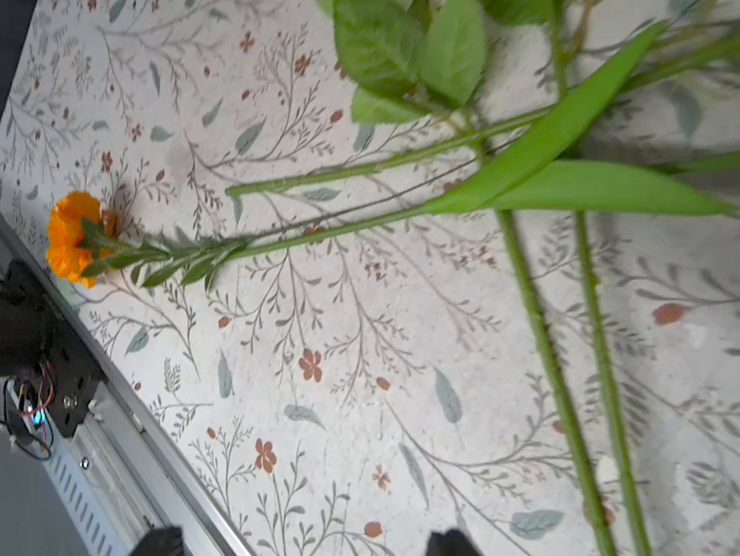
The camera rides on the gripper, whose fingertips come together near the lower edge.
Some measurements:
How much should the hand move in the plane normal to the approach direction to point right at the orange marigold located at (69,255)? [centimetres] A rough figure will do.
left 19cm / down 8cm

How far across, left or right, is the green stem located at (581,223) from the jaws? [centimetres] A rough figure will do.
right 11cm

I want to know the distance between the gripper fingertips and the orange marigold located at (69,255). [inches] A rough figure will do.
14in

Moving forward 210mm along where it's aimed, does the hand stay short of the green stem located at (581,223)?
no

